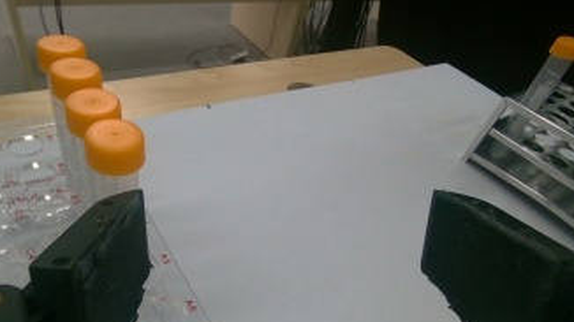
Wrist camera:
direction to move the perforated metal rack @ [555, 161] to reach the orange cap @ [115, 141], left or right: left
Along the camera's depth axis, the perforated metal rack @ [555, 161] relative to the orange cap @ [115, 141] is farther.
